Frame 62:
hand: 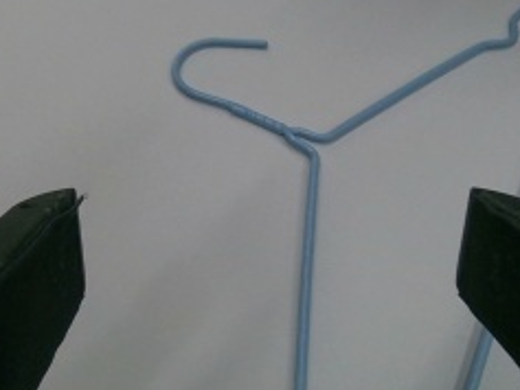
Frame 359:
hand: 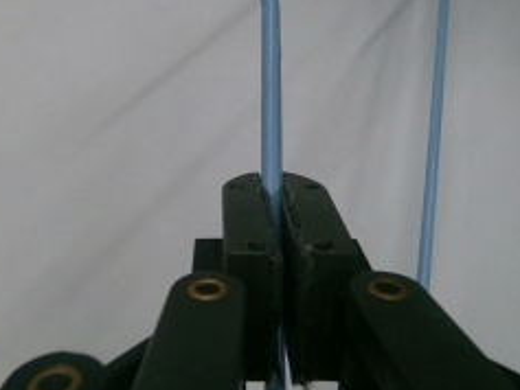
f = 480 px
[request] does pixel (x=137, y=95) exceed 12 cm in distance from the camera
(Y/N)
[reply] Y.
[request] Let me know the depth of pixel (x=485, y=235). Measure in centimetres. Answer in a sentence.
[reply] Seen from the camera, pixel (x=485, y=235) lies at a depth of 20.1 cm.
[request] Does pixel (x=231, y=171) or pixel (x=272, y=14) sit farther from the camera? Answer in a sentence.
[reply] In this photo, of pixel (x=231, y=171) and pixel (x=272, y=14), the more distant one is pixel (x=231, y=171).
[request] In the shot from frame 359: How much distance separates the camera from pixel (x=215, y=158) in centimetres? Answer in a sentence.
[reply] The camera is separated from pixel (x=215, y=158) by 21.3 cm.
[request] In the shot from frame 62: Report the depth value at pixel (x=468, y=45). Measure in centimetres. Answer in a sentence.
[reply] By my estimate, pixel (x=468, y=45) is 29.5 cm from the camera.
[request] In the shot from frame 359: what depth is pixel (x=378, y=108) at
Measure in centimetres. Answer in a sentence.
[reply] The z-distance from the camera to pixel (x=378, y=108) is 22.6 cm.
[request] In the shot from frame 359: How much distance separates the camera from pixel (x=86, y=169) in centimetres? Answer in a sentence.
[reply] Pixel (x=86, y=169) has a depth from the camera of 20.9 cm.
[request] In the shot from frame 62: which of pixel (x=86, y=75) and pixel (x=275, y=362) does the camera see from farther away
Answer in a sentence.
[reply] Between pixel (x=86, y=75) and pixel (x=275, y=362), the greater distance from the camera belongs to pixel (x=86, y=75).
